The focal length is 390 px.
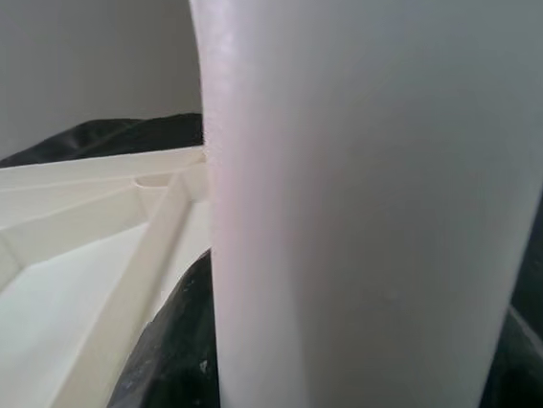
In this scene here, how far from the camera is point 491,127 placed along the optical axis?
4.7cm

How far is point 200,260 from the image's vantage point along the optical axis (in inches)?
3.01

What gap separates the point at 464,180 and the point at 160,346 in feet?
0.17

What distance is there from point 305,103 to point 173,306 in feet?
0.14

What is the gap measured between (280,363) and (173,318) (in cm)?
2.1

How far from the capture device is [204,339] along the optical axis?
0.06m

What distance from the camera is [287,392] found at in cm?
5.4

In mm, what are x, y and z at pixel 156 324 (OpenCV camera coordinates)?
(-19, 20, 66)

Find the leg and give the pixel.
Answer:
(379, 224)

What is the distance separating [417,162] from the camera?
47 millimetres

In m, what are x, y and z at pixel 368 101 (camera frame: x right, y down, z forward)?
(0.011, -0.012, 0.044)

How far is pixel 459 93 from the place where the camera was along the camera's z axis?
4.4cm

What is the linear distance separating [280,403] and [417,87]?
4.6cm

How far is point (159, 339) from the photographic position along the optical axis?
6.2 cm

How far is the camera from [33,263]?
1.006 feet
